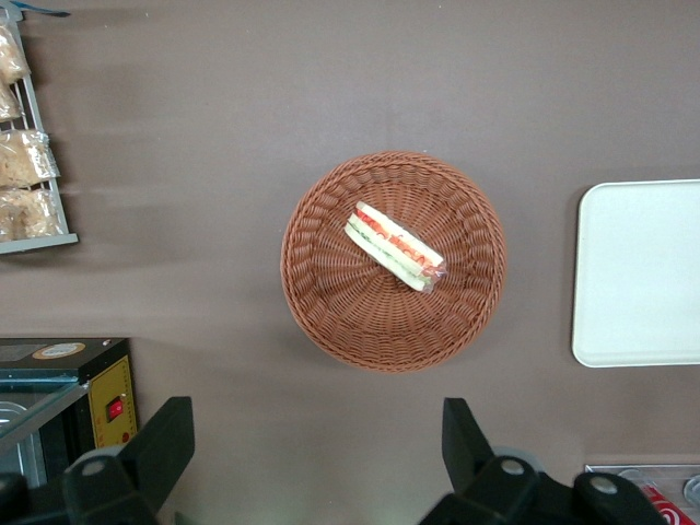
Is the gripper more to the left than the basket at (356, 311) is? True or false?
True.
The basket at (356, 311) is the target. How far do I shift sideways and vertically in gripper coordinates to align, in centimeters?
right by 1.9 / down by 8.3
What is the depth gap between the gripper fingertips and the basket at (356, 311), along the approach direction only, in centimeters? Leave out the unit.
43.9
